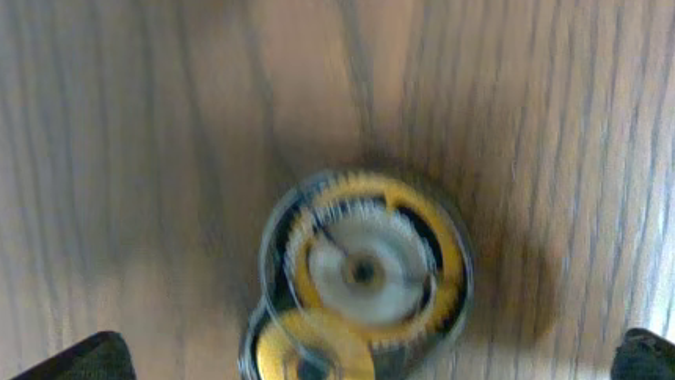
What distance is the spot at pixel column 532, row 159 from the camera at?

Roughly 4.2 in.

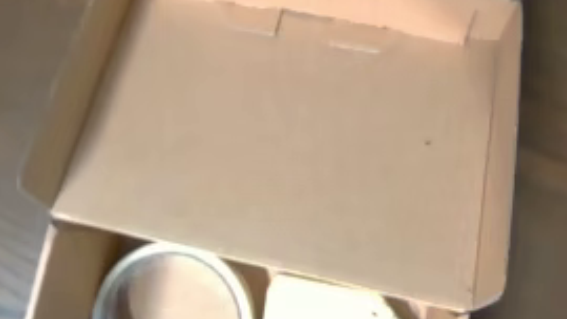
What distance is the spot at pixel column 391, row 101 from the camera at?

Roughly 13.1 in.

